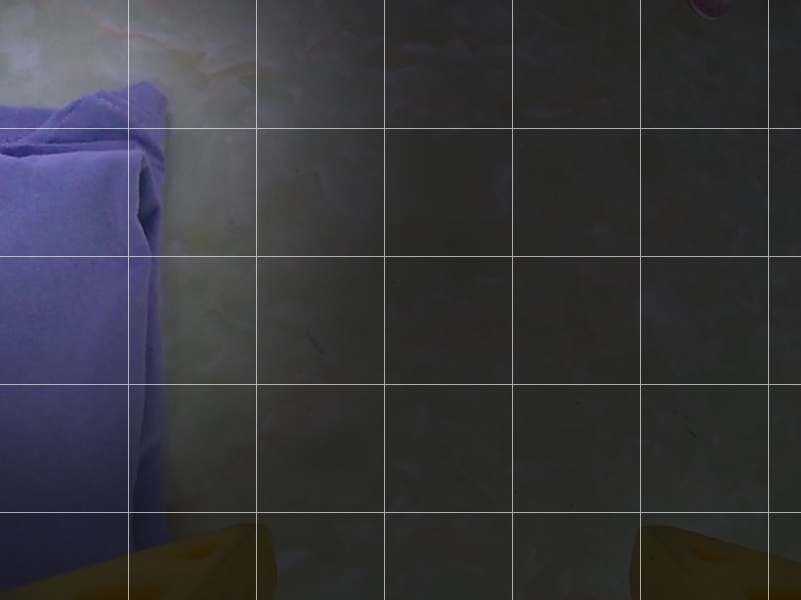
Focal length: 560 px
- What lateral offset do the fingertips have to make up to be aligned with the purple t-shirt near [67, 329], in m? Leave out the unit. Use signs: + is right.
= -0.127
